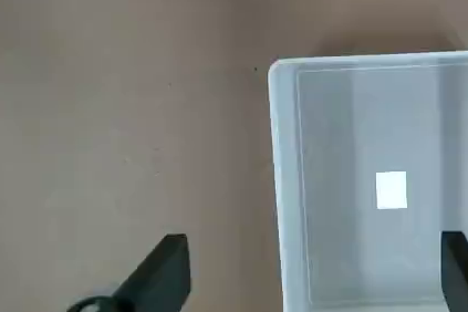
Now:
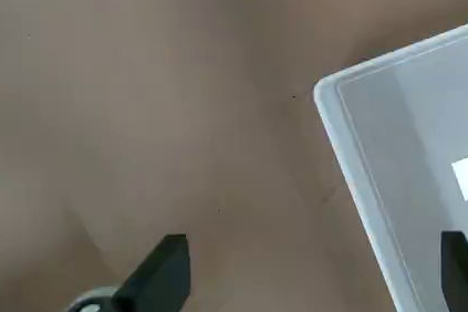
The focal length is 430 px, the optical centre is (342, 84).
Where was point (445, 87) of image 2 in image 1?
[391, 104]
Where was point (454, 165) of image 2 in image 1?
[377, 175]
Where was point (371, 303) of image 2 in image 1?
[265, 276]
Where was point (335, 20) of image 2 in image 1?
[313, 13]
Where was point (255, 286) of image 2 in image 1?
[165, 228]
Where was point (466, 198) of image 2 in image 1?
[378, 207]
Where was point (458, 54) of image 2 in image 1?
[412, 79]
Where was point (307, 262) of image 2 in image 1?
[219, 222]
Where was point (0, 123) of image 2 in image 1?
out of view
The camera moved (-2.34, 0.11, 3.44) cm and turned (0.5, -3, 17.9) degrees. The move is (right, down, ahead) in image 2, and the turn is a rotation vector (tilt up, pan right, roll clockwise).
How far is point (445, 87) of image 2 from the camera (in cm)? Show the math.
Same point in image 1: (391, 104)
Lens distortion: small
With the camera's turn undone = (391, 104) rotated by (-0.5, 3, -17.9) degrees = (418, 88)
Shift in x = 418 - 445 = -27 px
Pixels from centre = 418 - 342 = 76 px
Depth = (focal length * move right - pixels from centre * move ahead) / shift = (430 * (-2.34) - 76 * 3.44) / (-27) = (-1006.2 - 261.44) / (-27) = -1267.64 / (-27) = 46.9 cm
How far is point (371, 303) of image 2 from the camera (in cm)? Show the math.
Same point in image 1: (265, 276)
Lens distortion: small
With the camera's turn undone = (265, 276) rotated by (-0.5, 3, -17.9) degrees = (350, 291)
Shift in x = 350 - 371 = -21 px
Pixels from centre = 350 - 342 = 8 px
Depth = (focal length * move right - pixels from centre * move ahead) / shift = (430 * (-2.34) - 8 * 3.44) / (-21) = (-1006.2 - 27.52) / (-21) = -1033.72 / (-21) = 49.2 cm
